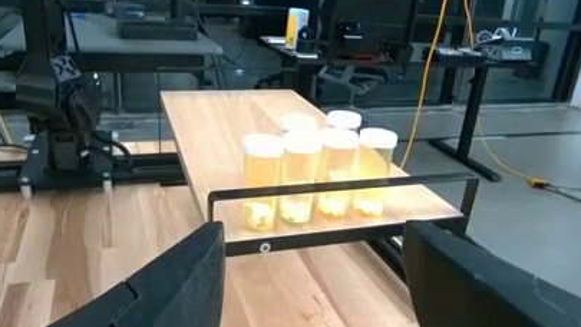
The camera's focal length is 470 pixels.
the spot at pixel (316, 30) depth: 263.7 centimetres
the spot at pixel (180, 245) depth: 9.0 centimetres
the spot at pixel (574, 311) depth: 6.4 centimetres
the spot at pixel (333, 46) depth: 232.8 centimetres
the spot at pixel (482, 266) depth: 8.0 centimetres
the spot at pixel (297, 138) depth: 31.2 centimetres
